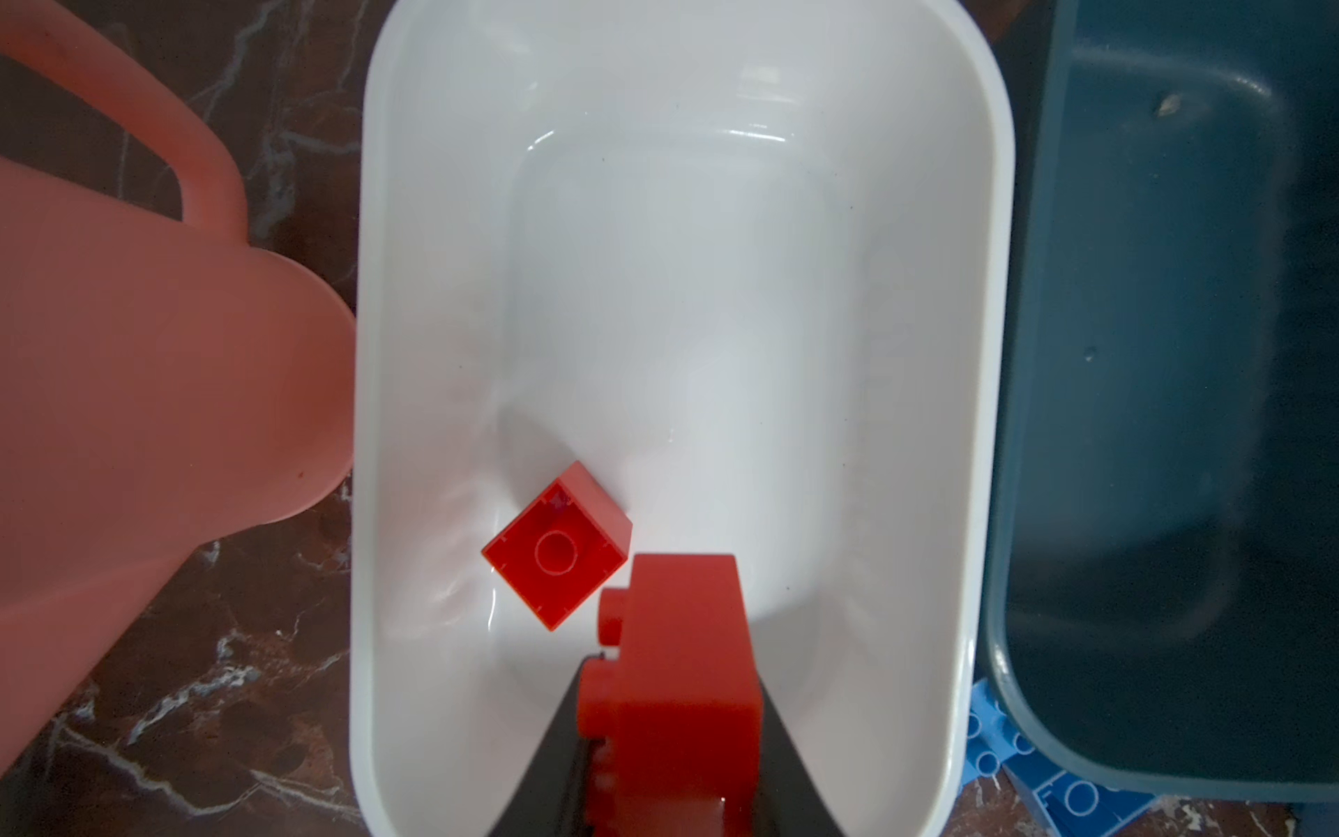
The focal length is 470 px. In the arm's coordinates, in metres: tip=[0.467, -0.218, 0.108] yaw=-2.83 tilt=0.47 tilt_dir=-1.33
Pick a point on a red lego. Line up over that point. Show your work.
Red lego: at (671, 702)
Spot straight below the gripper: (653, 556)
Error right in the image ≈ 0.000 m
Error up in the image ≈ 0.019 m, after correcting for the viewing angle (in raw pixels, the point is below the landing spot)
Image right, in the arm's axes = (cos(yaw), sin(yaw)) = (cos(-2.83), sin(-2.83)) = (-0.952, -0.307)
Image up, in the arm's axes = (-sin(yaw), cos(yaw)) = (0.307, -0.952)
Move = error right × image right + error up × image up = 0.000 × (-0.952, -0.307) + 0.019 × (0.307, -0.952) = (0.006, -0.018) m
New position = tip + move = (0.467, -0.218) + (0.006, -0.018) = (0.473, -0.236) m
Length of the move = √(0.006² + (-0.018)²) = 0.019 m
Lined up to begin with (within 0.02 m)? 0.019 < 0.02, so yes
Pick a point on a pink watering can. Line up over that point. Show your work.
Pink watering can: at (178, 344)
Spot straight below the gripper: (653, 556)
Error right in the image ≈ -0.107 m
Error up in the image ≈ 0.066 m
Image right, in the arm's axes = (cos(yaw), sin(yaw)) = (cos(-2.83), sin(-2.83)) = (-0.952, -0.307)
Image up, in the arm's axes = (-sin(yaw), cos(yaw)) = (0.307, -0.952)
Move = error right × image right + error up × image up = -0.107 × (-0.952, -0.307) + 0.066 × (0.307, -0.952) = (0.122, -0.030) m
New position = tip + move = (0.467, -0.218) + (0.122, -0.030) = (0.589, -0.248) m
Length of the move = √(0.122² + (-0.030)²) = 0.126 m
Lined up to begin with (within 0.02 m)? 0.126 ≥ 0.02, so no
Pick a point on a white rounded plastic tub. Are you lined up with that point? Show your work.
White rounded plastic tub: at (685, 242)
Spot straight below the gripper: (653, 556)
Error right in the image ≈ 0.012 m
Error up in the image ≈ 0.113 m
Image right, in the arm's axes = (cos(yaw), sin(yaw)) = (cos(-2.83), sin(-2.83)) = (-0.952, -0.307)
Image up, in the arm's axes = (-sin(yaw), cos(yaw)) = (0.307, -0.952)
Move = error right × image right + error up × image up = 0.012 × (-0.952, -0.307) + 0.113 × (0.307, -0.952) = (0.023, -0.111) m
New position = tip + move = (0.467, -0.218) + (0.023, -0.111) = (0.490, -0.329) m
Length of the move = √(0.023² + (-0.111)²) = 0.113 m
Lined up (within 0.02 m)? 0.113 ≥ 0.02, so no
